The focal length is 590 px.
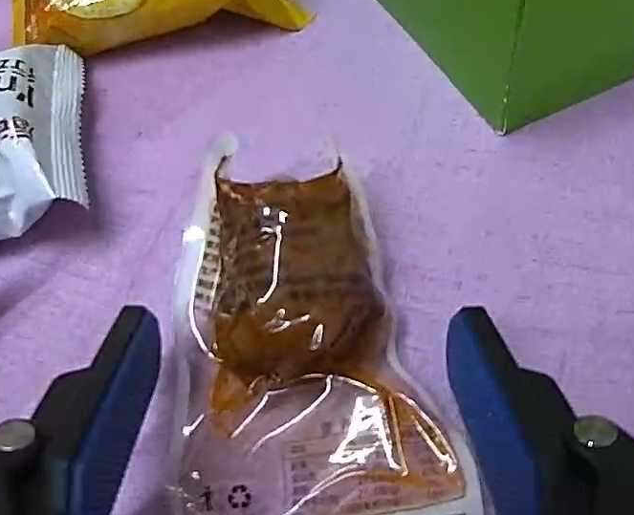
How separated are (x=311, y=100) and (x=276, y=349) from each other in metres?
0.09

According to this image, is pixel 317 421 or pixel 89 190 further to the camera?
pixel 89 190

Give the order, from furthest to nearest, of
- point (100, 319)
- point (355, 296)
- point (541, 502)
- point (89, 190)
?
point (89, 190) → point (100, 319) → point (355, 296) → point (541, 502)

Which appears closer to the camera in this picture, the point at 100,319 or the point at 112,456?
the point at 112,456

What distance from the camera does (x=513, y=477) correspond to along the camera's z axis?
81 millimetres

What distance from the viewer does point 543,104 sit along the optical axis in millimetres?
155

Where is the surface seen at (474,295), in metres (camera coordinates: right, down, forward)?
(0.037, 0.010, 0.136)

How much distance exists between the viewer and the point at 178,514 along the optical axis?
0.378 ft

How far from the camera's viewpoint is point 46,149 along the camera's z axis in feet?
0.47

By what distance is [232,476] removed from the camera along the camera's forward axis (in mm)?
119

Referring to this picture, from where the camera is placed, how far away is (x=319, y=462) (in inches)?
4.66

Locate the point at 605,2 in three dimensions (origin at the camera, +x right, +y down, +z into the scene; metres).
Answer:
(0.076, -0.063, 0.129)

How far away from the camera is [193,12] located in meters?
0.18

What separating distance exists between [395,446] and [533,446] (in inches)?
1.66

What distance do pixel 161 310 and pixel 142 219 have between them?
29 millimetres

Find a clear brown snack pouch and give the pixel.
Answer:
[303,333]

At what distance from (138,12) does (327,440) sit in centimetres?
14.2

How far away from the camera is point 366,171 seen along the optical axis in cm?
15.7
